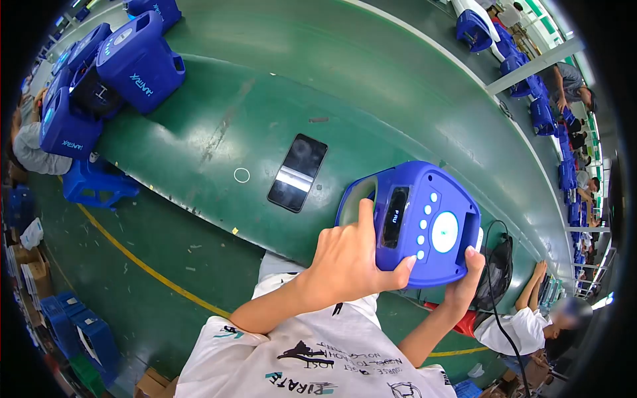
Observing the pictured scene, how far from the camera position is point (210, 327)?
28.9 centimetres

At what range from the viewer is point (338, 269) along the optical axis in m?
0.233

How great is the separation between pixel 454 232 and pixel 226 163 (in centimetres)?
45.4

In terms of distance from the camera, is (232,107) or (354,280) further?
(232,107)

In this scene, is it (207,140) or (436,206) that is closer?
(436,206)

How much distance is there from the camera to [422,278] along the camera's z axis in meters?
0.214

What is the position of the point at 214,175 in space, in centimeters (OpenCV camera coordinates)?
(-22.4, -6.3, 41.9)

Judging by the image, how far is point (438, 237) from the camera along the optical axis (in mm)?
220

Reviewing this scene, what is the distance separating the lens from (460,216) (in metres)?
0.228

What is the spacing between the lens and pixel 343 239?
0.802ft

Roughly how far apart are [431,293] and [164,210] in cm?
146.9

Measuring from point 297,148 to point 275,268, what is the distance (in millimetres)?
355

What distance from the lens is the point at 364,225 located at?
24.2 centimetres

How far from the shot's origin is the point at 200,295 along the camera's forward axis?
1.133 meters

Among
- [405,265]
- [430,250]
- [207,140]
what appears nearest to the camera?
[405,265]

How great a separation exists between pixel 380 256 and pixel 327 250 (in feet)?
0.216

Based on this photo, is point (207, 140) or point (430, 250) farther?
point (207, 140)

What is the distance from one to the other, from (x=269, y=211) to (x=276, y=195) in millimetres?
38

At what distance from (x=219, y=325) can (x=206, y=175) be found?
0.320 meters

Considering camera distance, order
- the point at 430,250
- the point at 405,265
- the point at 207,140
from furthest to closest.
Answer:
the point at 207,140
the point at 430,250
the point at 405,265

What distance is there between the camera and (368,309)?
48.6 cm

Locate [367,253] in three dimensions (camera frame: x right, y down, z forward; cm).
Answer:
(6.3, 5.8, 22.8)

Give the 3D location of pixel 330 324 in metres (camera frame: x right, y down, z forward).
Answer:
(0.036, 0.260, 0.382)
